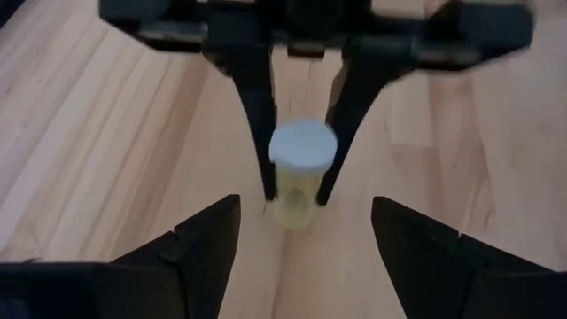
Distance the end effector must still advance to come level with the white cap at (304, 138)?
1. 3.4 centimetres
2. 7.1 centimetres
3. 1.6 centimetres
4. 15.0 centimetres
3

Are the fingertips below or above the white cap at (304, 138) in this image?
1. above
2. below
2

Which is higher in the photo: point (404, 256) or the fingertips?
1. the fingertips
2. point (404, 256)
1

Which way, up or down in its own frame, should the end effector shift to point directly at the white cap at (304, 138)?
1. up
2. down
1

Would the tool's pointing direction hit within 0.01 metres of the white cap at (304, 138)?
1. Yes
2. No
2

